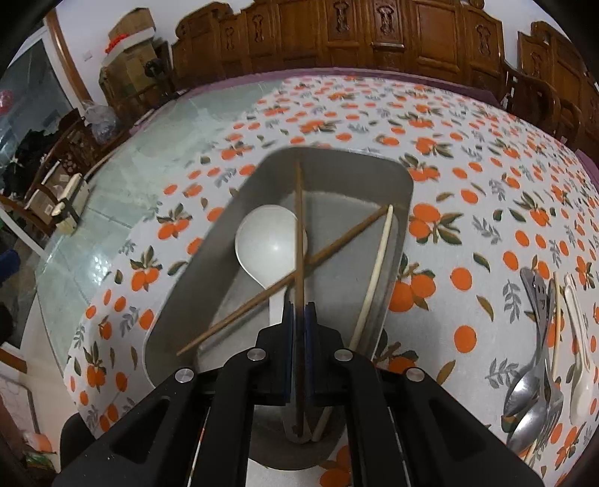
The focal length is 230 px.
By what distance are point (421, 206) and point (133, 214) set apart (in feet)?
1.276

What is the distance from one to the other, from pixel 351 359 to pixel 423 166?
23.5 centimetres

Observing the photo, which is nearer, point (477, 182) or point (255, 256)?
point (255, 256)

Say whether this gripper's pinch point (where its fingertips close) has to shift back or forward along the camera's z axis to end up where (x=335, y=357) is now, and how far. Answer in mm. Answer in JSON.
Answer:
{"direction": "back", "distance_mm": 52}

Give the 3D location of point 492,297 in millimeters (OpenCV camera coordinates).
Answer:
(157, 36, 135)

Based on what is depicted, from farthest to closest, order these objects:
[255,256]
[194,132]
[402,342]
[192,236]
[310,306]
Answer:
1. [194,132]
2. [192,236]
3. [255,256]
4. [402,342]
5. [310,306]

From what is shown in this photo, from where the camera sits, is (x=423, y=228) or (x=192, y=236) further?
(x=192, y=236)

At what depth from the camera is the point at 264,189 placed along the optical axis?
0.193 meters

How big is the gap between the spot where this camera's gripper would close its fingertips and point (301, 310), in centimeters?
0.8

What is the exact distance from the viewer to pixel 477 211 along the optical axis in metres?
0.179

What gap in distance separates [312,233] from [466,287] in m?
0.138

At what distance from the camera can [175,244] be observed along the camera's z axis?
0.226 meters

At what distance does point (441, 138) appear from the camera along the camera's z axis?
9.81 inches

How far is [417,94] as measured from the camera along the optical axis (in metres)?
0.342

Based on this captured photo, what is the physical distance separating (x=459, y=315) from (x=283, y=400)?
144 mm

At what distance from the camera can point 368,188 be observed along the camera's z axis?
0.189 meters

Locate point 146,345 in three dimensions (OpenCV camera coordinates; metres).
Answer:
(-0.092, 0.056, 0.110)

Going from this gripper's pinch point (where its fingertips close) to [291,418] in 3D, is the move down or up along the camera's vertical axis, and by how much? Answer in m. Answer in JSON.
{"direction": "down", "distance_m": 0.065}

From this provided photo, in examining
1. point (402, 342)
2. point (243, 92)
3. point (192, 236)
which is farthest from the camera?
point (243, 92)

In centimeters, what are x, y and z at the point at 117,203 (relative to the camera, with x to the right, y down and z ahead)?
(-34.2, -9.4, 33.1)

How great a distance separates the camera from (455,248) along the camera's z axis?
16.5 cm

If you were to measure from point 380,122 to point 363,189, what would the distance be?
0.582ft

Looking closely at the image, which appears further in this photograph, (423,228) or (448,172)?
(448,172)

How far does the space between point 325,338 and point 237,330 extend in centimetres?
9.2

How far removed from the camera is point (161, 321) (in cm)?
12.1

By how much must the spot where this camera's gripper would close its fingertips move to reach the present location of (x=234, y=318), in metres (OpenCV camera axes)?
(-0.045, 0.009, 0.021)

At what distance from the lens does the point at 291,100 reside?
1.252 ft
